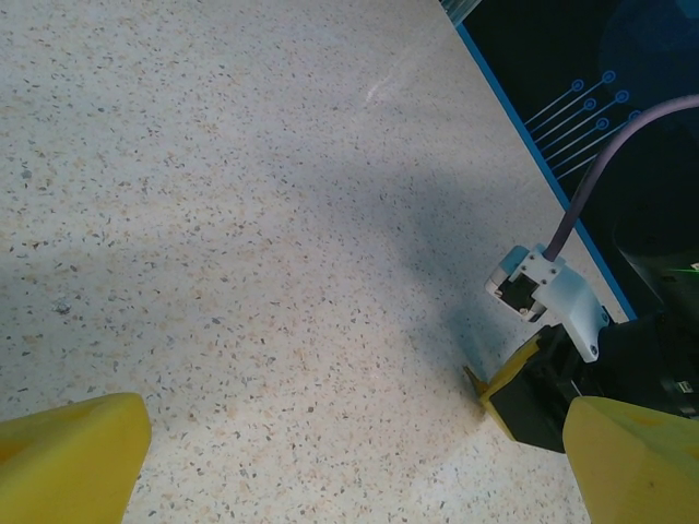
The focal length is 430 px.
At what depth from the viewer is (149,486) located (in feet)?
0.601

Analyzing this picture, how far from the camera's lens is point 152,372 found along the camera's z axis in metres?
0.204

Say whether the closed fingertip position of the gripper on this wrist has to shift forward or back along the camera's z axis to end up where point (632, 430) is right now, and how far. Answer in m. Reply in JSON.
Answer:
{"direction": "back", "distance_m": 0.020}

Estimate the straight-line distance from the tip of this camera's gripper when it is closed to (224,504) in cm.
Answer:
14.4

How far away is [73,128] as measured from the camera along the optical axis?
0.767 ft

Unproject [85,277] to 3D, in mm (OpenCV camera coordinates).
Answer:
(-128, 8, 204)

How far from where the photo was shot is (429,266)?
0.373 m

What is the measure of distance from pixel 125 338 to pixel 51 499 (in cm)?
15.1

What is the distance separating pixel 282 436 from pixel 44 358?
0.119m

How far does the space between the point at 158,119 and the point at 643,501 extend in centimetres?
29.4

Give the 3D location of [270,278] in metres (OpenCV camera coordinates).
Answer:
(-0.050, 0.011, 0.269)

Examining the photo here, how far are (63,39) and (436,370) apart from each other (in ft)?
1.079

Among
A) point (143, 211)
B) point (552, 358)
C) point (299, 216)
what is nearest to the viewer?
point (143, 211)

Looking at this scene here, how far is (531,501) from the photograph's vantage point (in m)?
0.319

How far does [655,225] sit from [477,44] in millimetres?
684

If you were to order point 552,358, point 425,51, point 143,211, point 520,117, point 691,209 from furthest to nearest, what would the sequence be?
point 520,117
point 425,51
point 552,358
point 143,211
point 691,209

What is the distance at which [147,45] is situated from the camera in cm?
29.2

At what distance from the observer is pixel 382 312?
12.39 inches

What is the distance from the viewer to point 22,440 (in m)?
0.070

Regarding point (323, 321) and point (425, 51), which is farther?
point (425, 51)

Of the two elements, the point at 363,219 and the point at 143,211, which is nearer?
the point at 143,211

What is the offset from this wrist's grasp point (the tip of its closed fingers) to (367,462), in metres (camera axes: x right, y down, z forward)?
(0.009, 0.085, 0.159)

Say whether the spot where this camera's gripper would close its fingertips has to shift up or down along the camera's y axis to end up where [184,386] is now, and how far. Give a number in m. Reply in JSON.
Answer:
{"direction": "down", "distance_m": 0.028}

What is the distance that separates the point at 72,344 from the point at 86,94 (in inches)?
5.94

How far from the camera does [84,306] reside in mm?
199

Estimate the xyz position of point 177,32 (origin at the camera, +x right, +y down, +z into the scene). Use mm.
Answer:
(-129, -172, 315)

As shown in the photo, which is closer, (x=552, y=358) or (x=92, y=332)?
(x=92, y=332)
